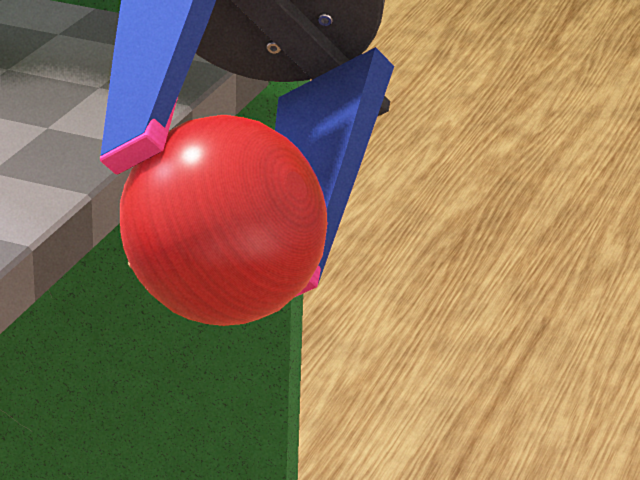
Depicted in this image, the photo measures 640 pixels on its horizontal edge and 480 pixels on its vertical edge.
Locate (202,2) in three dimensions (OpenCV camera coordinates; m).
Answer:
(-0.035, -0.070, 0.530)

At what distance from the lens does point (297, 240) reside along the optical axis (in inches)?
19.73

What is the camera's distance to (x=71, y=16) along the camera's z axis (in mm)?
1013

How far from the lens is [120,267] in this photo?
3.700ft

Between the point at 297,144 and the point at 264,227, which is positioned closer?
the point at 264,227

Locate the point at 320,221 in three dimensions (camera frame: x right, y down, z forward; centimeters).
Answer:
(0.0, -0.5, 51.2)

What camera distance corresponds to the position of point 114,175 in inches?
33.23

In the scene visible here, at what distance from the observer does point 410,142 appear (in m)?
2.722

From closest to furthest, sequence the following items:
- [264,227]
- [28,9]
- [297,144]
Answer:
1. [264,227]
2. [297,144]
3. [28,9]

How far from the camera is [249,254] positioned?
0.493 meters

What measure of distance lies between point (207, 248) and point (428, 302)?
182.6 centimetres

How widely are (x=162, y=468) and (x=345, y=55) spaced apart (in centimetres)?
63.5

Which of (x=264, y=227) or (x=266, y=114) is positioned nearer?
(x=264, y=227)

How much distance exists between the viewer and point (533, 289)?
2.345 meters

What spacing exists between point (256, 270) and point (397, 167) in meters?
2.158

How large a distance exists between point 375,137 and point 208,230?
225.2 cm

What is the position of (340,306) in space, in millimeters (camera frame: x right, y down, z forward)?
(26, 85, 2292)

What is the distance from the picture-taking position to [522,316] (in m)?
2.284

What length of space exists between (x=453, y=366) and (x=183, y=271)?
1.699 m

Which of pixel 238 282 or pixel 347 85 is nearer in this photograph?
pixel 238 282

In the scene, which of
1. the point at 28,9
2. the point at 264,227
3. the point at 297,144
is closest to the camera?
the point at 264,227

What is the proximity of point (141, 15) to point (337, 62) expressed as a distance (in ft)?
0.267

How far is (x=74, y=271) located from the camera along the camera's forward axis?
45.01 inches
